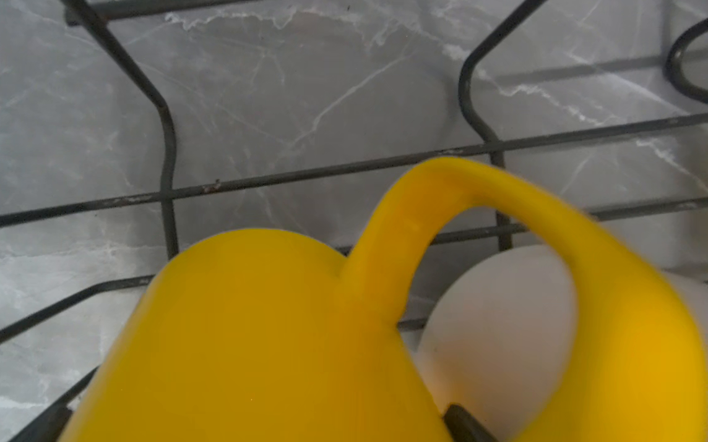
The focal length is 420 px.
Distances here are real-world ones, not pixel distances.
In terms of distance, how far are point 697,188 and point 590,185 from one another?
4.0 cm

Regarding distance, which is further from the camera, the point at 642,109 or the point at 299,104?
the point at 642,109

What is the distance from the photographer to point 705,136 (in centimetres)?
18.8

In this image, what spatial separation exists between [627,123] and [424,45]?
82mm

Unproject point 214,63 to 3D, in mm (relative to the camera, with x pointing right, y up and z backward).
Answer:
(-52, 54, -142)

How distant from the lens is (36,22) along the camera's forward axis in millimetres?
126

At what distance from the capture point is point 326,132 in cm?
15.5

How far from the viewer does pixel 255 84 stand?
0.482ft

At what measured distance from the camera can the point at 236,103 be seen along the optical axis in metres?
0.15

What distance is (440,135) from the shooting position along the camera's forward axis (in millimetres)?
165

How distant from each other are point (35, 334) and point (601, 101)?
229mm

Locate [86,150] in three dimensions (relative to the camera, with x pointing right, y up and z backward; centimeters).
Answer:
(-9.9, 2.4, -13.5)

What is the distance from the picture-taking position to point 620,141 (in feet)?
0.59

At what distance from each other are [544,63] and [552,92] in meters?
0.01

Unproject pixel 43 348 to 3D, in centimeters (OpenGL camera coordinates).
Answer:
(-11.8, -4.6, -13.8)

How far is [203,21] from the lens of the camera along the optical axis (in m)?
0.14

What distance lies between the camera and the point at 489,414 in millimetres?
111

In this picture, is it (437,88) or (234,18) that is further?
(437,88)

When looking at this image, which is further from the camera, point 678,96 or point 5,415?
point 678,96

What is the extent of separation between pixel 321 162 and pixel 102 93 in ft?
0.28

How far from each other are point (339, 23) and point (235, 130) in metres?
0.05
